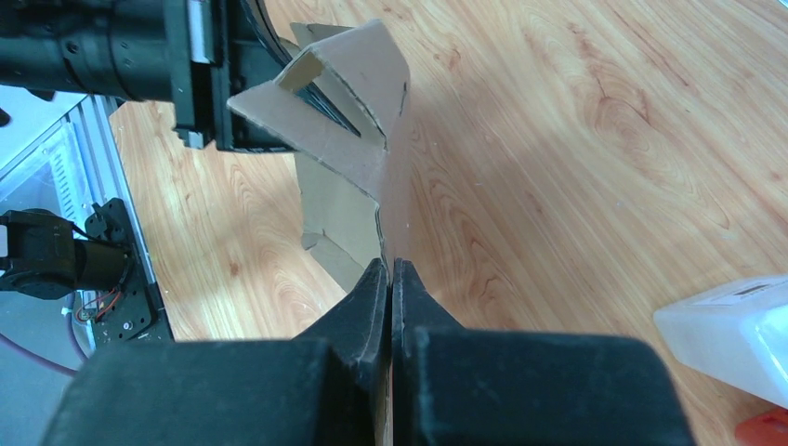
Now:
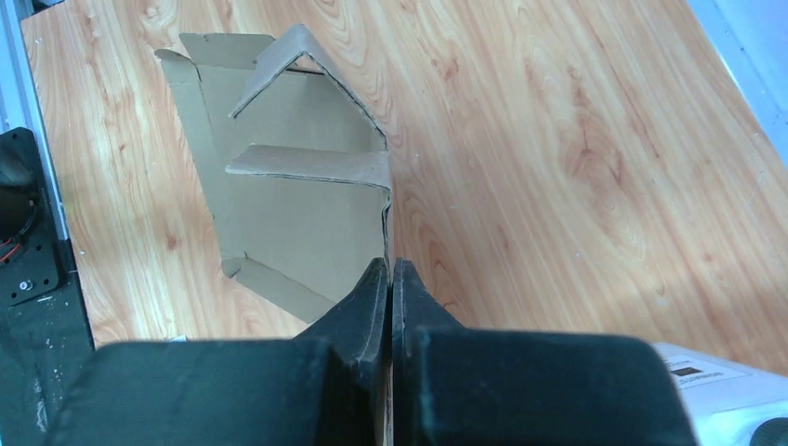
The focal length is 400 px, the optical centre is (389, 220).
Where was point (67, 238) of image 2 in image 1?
[154, 281]
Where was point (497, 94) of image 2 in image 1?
[502, 68]
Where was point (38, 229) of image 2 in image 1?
[133, 277]
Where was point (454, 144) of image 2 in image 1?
[469, 125]
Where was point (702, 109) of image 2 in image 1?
[728, 23]
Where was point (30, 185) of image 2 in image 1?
[122, 241]
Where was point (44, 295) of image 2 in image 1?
[142, 332]
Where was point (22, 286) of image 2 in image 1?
[125, 327]
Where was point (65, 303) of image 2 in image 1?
[158, 337]
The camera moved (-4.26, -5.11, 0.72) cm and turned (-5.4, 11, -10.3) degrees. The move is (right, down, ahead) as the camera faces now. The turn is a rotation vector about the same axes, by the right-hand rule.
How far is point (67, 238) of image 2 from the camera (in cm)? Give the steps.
In image 1: (154, 281)
Lens distortion: small
With the camera's turn undone = (154, 281) rotated by (5.4, -11, 10.3) degrees = (33, 193)
Parallax in y = 193 - 238 = -45 px
Pixels from centre = 193 - 220 = -27 px
Depth = (focal length · move down - pixels from centre · move ahead) / parallax = (400 · (-5.11) - (-27) · 0.72) / (-45) = (-2044 - (-19.44)) / (-45) = -2024.56 / (-45) = 45.0 cm
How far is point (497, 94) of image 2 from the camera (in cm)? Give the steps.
In image 1: (502, 68)
Lens distortion: small
With the camera's turn undone = (502, 68) rotated by (5.4, -11, 10.3) degrees = (454, 47)
Parallax in y = 47 - 94 = -47 px
Pixels from centre = 47 - 220 = -173 px
Depth = (focal length · move down - pixels from centre · move ahead) / parallax = (400 · (-5.11) - (-173) · 0.72) / (-47) = (-2044 - (-124.56)) / (-47) = -1919.44 / (-47) = 40.8 cm
